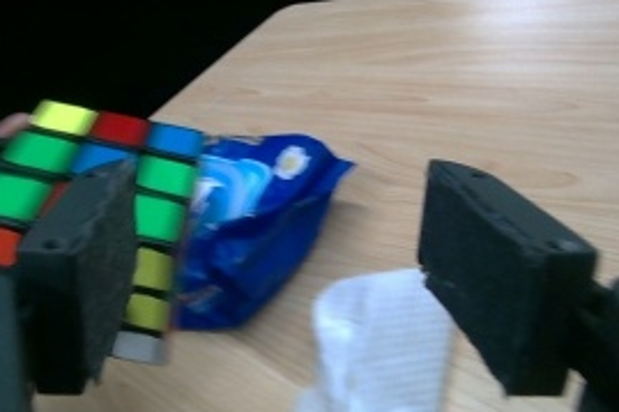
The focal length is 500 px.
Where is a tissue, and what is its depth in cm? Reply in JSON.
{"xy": [378, 360], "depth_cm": 23.1}
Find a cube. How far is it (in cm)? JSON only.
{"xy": [159, 219], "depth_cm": 14.7}
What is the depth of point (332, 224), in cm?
31.2
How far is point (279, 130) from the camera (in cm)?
42.8
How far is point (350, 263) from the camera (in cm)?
28.3
